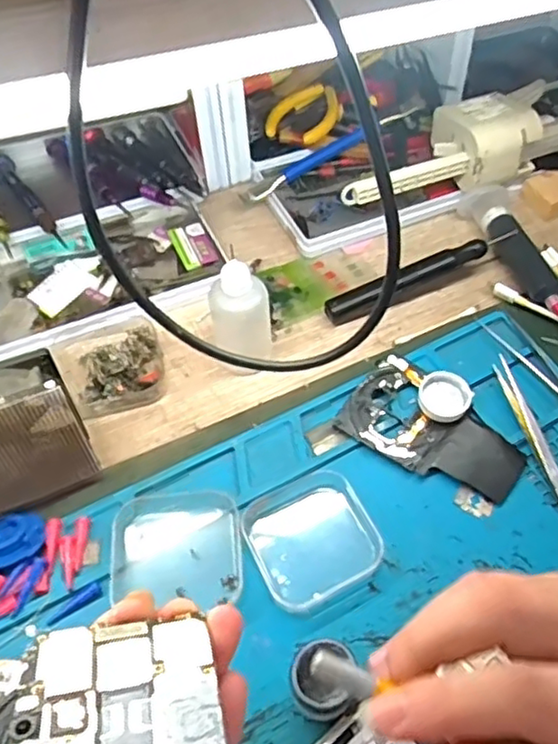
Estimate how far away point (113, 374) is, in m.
0.387
